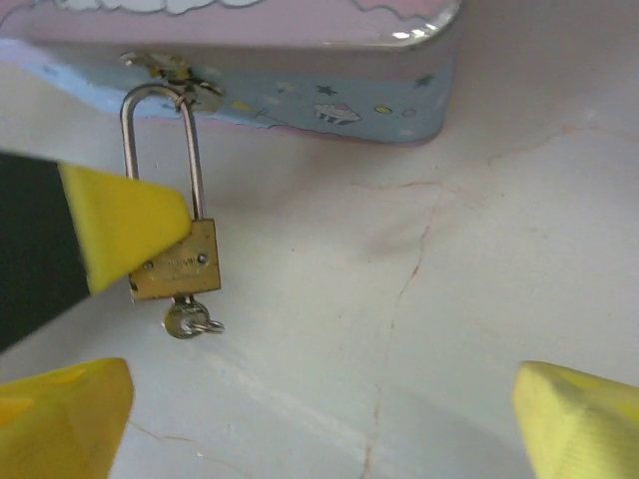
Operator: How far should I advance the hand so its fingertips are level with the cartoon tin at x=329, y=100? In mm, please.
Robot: 66 mm
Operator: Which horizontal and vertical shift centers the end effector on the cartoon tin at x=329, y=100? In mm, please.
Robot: right: 2 mm / up: 55 mm
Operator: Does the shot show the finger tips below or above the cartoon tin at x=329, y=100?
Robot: below
